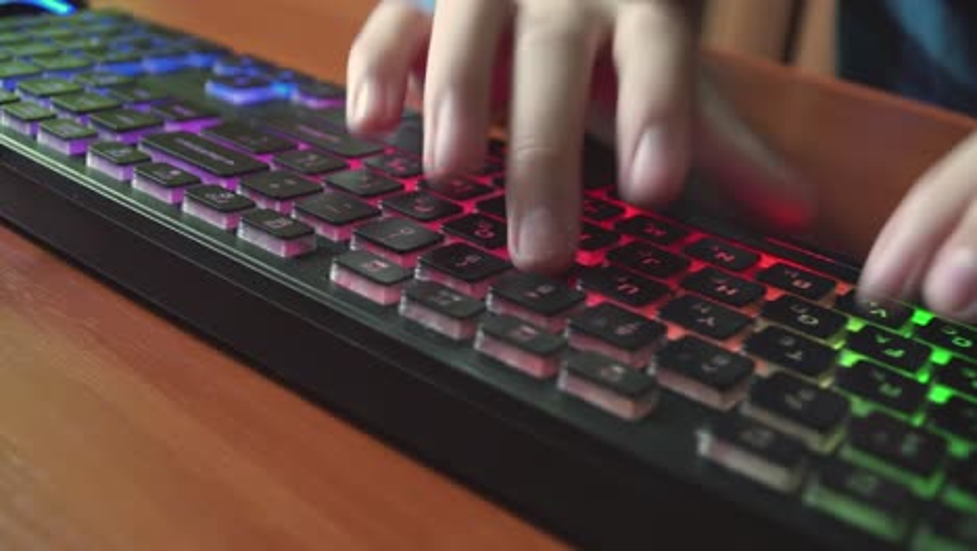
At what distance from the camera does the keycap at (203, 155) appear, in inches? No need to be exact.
12
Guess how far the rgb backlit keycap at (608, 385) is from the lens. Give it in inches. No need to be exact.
9
